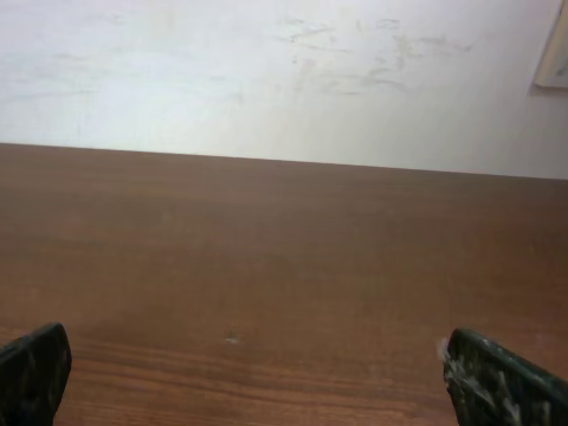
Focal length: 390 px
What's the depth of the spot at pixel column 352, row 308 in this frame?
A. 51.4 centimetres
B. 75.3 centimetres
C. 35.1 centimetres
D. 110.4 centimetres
C. 35.1 centimetres
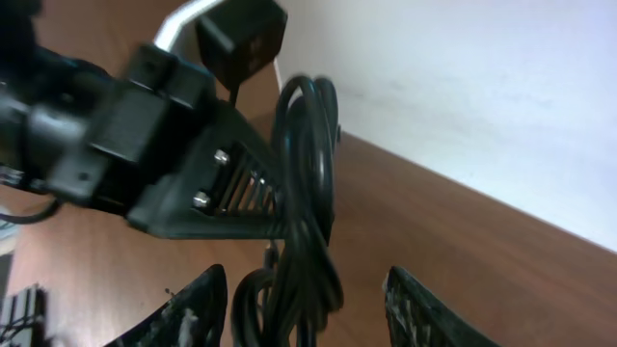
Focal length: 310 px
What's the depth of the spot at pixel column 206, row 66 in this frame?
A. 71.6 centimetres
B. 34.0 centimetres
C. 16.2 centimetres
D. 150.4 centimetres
C. 16.2 centimetres
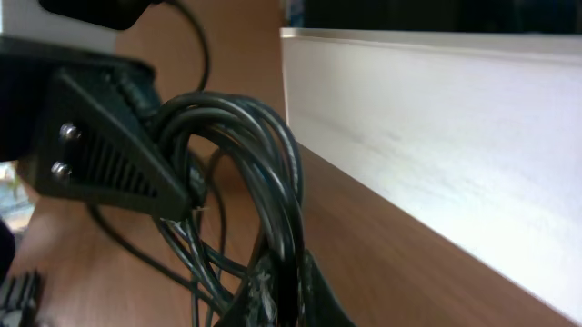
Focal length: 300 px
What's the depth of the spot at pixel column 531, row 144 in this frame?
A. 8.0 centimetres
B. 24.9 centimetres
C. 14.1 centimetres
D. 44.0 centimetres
D. 44.0 centimetres
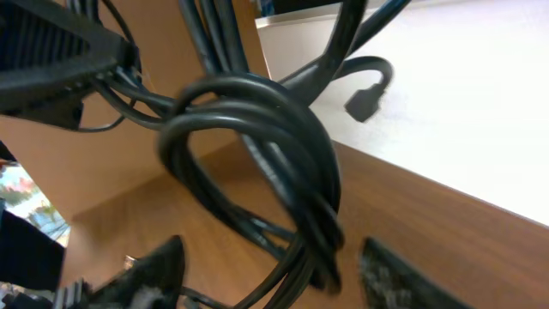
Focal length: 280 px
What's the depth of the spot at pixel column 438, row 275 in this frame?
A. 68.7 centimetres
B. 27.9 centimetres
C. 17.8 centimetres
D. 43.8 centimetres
D. 43.8 centimetres
